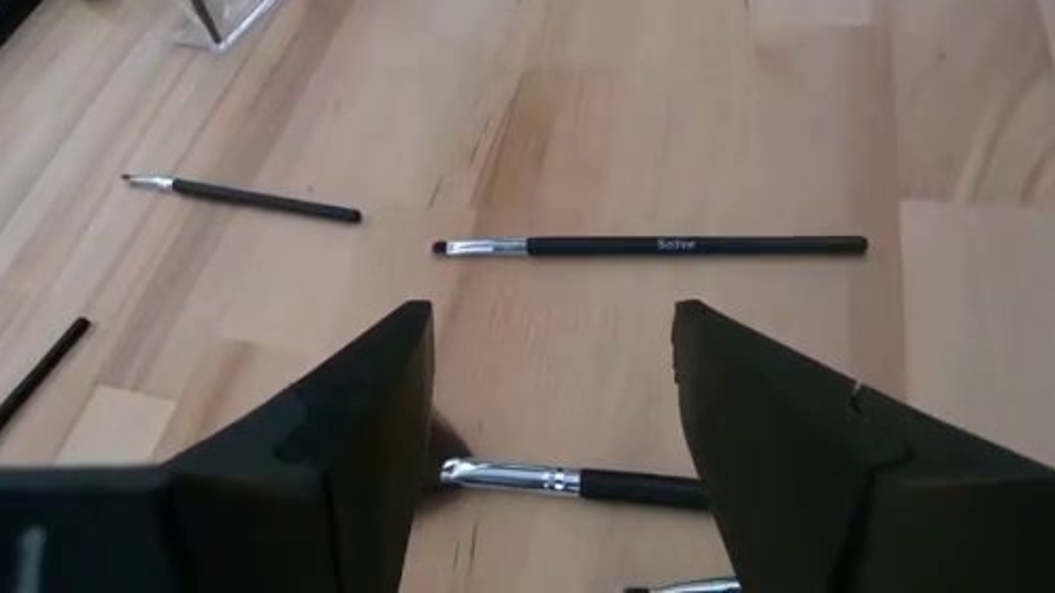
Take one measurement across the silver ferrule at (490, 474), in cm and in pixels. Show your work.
Physical span ≈ 4.1 cm
Edge pixels: (441, 469), (579, 483)
Span in the image = √((579 - 441)² + (483 - 469)²) = 139 px
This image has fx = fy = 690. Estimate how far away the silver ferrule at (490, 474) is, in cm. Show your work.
Depth = focal length × physical span / span in the image = 690 × 4.1 / 139 = 20.4 cm
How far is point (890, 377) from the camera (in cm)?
18.7
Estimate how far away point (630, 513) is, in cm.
18.7
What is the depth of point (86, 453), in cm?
25.0
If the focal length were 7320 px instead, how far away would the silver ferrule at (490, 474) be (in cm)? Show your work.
Depth = focal length × physical span / span in the image = 7320 × 4.1 / 139 = 215.9 cm
